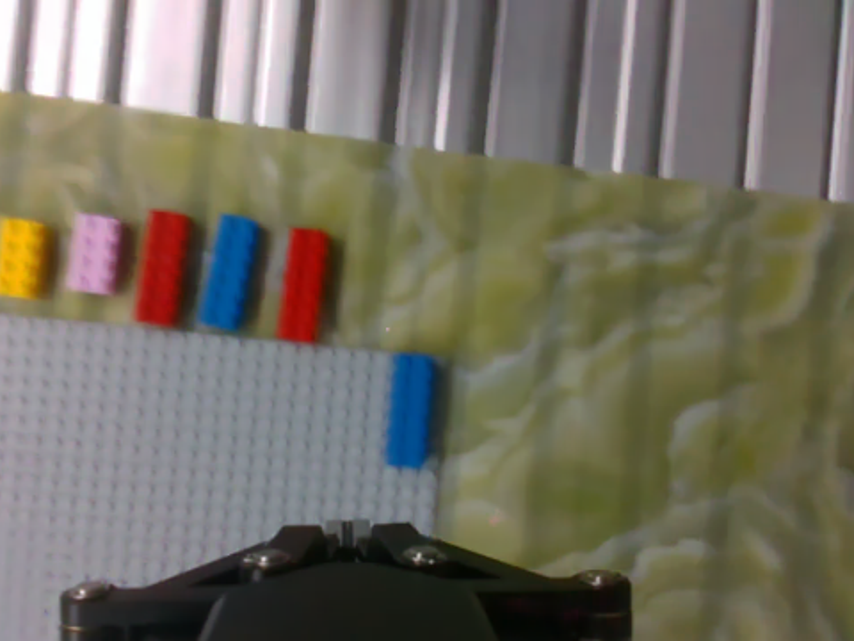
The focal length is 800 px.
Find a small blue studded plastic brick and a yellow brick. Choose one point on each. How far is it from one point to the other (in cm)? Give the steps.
Small blue studded plastic brick: pixel (237, 237), depth ≈ 33.6 cm
Yellow brick: pixel (20, 266), depth ≈ 32.9 cm
Offset across the image ≈ 8.8 cm
Depth offset = 33.6 − 32.9 = 0.7 cm
Total distance = √(offset across the image² + depth offset²) = √(8.8² + 0.7²) = 8.8 cm
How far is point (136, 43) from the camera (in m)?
0.347
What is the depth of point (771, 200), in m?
0.357
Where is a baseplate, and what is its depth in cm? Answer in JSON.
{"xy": [31, 454], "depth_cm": 33.6}
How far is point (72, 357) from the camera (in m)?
0.339
